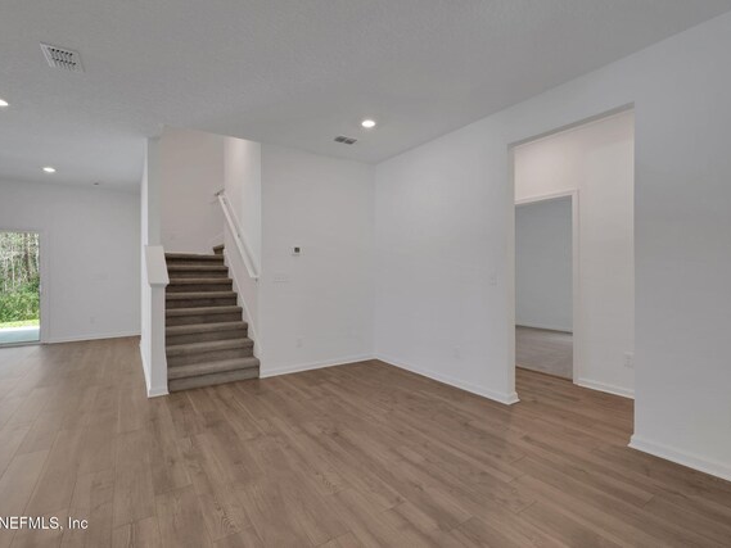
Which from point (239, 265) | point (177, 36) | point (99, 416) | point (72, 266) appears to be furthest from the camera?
point (72, 266)

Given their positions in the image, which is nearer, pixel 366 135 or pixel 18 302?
pixel 366 135

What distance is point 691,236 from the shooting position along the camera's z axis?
2.37 m

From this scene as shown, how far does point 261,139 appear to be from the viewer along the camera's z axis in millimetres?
4166

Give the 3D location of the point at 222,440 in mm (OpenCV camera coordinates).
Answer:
(-1082, 1264, 2685)

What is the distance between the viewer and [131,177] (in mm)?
5743

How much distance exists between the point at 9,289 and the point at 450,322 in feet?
23.4

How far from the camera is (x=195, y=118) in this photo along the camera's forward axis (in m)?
3.49

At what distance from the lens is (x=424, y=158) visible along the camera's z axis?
438 cm

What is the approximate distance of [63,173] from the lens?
552cm

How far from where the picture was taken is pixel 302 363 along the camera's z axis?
15.0ft

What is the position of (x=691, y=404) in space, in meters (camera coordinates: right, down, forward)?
(2.09, 0.84, 2.36)

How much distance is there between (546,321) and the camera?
319 inches

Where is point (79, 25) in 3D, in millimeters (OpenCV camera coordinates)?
(-1720, -1494, 2107)

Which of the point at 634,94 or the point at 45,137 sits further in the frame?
the point at 45,137

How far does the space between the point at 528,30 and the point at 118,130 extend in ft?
12.9

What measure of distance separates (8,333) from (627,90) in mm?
8861

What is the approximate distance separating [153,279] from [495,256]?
3454 millimetres

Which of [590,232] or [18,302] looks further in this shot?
[18,302]

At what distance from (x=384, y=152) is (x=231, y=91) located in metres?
2.16

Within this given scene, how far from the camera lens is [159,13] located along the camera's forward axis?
2038mm

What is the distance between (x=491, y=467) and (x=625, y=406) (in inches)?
74.9

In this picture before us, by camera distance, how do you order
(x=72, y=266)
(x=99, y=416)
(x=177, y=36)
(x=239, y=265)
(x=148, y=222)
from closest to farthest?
(x=177, y=36) → (x=99, y=416) → (x=148, y=222) → (x=239, y=265) → (x=72, y=266)
